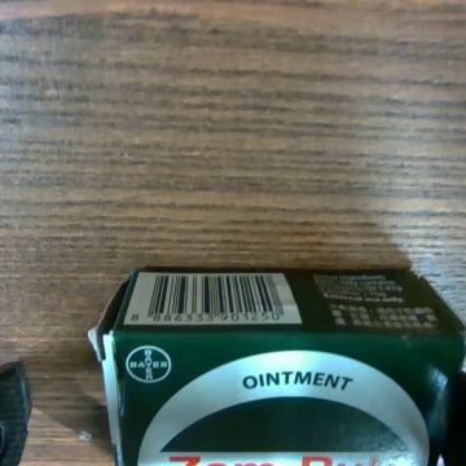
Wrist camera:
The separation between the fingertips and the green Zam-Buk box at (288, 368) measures 2.7cm.
